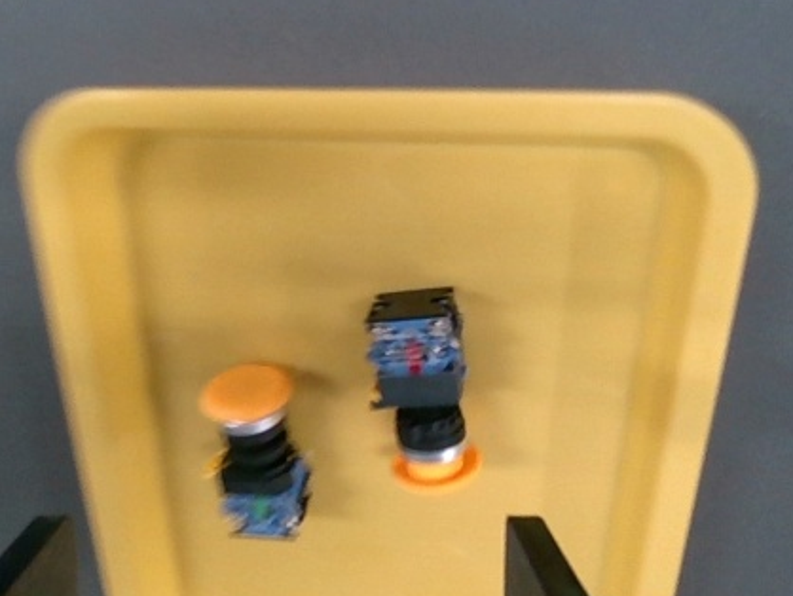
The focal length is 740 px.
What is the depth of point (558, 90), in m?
0.26
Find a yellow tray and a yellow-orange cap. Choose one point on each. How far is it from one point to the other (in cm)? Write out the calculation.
Yellow tray: at (219, 228), depth ~ 31.1 cm
Yellow-orange cap: at (249, 393), depth ~ 31.5 cm
Difference across the image ~ 7.2 cm
Depth difference = 31.5 - 31.1 = 0.4 cm
Distance = sqrt(difference across the image**2 + depth difference**2) = sqrt(7.2**2 + 0.4**2) = 7.2 cm
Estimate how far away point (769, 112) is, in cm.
25.2
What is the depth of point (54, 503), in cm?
40.1
